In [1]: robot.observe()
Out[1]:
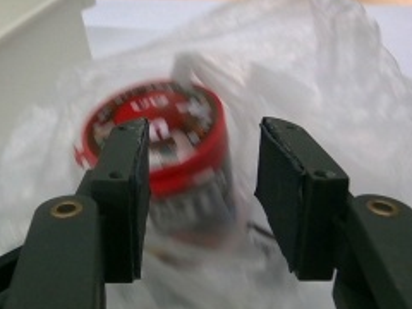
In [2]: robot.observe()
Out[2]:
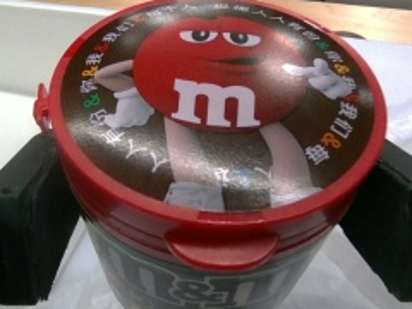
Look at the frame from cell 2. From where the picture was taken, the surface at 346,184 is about 6.3 cm away.
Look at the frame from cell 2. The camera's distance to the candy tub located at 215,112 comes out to 6.9 cm.
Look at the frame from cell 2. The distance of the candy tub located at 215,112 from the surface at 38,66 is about 27.3 cm.
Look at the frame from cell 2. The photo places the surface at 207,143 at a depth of 6.5 cm.
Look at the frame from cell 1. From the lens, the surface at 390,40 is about 31.8 cm away.
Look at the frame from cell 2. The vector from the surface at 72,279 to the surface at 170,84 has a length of 17.6 cm.
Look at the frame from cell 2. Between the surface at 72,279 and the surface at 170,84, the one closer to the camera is the surface at 170,84.
